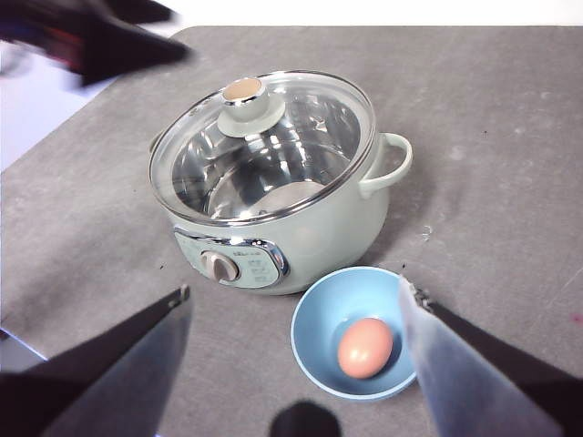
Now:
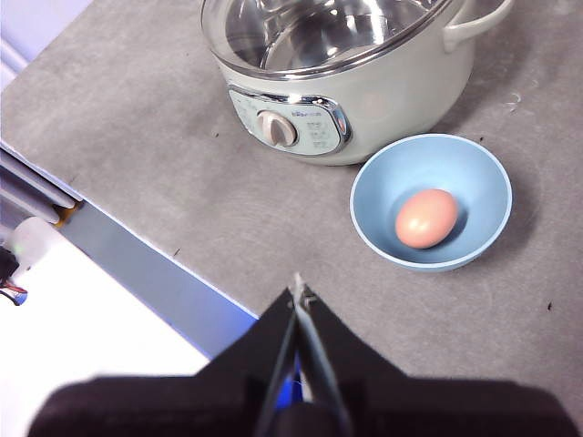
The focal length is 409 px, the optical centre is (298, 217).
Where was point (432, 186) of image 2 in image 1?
[365, 312]
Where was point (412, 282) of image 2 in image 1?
[355, 412]
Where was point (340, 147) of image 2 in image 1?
[279, 279]
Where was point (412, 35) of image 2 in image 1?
[333, 189]
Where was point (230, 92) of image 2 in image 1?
[175, 234]
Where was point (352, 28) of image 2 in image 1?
[286, 171]
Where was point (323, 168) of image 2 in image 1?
[265, 297]
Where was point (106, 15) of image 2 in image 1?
[54, 153]
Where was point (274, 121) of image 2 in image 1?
[217, 260]
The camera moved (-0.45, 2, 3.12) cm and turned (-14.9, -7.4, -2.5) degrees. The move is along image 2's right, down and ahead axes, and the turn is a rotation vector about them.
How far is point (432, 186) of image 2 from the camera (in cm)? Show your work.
Match in image 1: (365, 312)
Lens distortion: small
Without the rotation = (365, 312) rotated by (14.9, 7.4, 2.5) degrees = (416, 209)
Shift in y = 209 - 186 = 23 px
Pixels from centre = 209 - 217 = -8 px
Depth = (focal length × move down - pixels from centre × move ahead) / shift = (409 × 2 - (-8) × 3.12) / 23 = (818 - (-24.96)) / 23 = 842.96 / 23 = 36.7 cm
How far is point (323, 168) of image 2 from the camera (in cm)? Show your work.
Match in image 1: (265, 297)
Lens distortion: small
Without the rotation = (265, 297) rotated by (14.9, 7.4, 2.5) degrees = (317, 189)
Shift in y = 189 - 168 = 21 px
Pixels from centre = 189 - 217 = -28 px
Depth = (focal length × move down - pixels from centre × move ahead) / shift = (409 × 2 - (-28) × 3.12) / 21 = (818 - (-87.36)) / 21 = 905.36 / 21 = 43.1 cm
